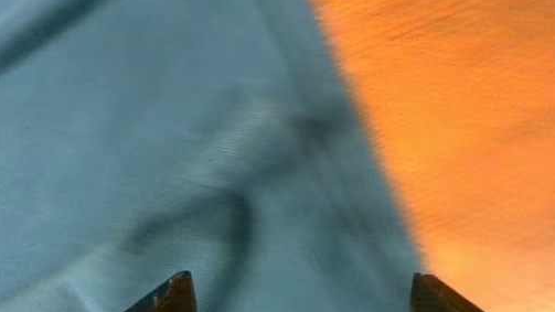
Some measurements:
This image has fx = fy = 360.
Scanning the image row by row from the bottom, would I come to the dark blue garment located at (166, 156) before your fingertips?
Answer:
No.
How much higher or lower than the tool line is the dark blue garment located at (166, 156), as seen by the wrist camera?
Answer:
Target offset 0.6 centimeters up.
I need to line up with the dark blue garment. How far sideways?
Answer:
6.5 centimeters to the left, approximately.
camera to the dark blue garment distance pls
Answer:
The depth is 15.9 centimeters.
